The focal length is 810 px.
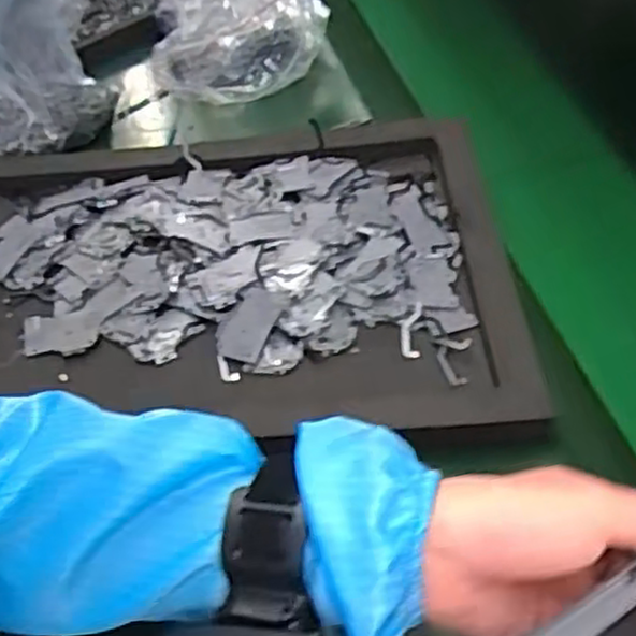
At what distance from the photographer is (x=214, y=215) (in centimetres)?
55.5

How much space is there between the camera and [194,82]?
707mm

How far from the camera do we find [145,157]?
0.610 metres

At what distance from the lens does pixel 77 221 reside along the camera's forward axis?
1.860 feet

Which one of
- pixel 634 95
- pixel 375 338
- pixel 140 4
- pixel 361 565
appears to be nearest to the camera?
pixel 361 565

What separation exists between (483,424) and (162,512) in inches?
7.80

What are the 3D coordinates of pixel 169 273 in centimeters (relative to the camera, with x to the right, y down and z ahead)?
(-9.9, -2.9, 52.8)

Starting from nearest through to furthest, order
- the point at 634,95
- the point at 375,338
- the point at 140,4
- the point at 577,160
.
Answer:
the point at 375,338
the point at 577,160
the point at 140,4
the point at 634,95

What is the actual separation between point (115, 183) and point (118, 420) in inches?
12.06

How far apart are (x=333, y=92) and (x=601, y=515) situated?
0.526 metres

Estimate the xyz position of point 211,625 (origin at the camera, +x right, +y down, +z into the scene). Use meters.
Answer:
(-0.043, 0.124, 0.316)

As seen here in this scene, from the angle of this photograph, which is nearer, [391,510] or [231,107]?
[391,510]

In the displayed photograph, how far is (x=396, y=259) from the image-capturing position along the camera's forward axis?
531 mm

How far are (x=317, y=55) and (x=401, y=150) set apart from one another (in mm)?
157

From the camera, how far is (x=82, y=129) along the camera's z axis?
2.105 feet

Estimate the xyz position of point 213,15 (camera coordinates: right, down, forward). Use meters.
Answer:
(-0.085, -0.242, 0.657)

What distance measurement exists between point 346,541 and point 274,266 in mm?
256

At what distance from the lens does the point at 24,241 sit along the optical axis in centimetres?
55.8

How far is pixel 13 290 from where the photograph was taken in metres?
0.536

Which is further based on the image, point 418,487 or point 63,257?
point 63,257

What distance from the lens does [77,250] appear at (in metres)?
0.550

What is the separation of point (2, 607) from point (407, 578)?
183 millimetres

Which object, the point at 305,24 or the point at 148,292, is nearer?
the point at 148,292
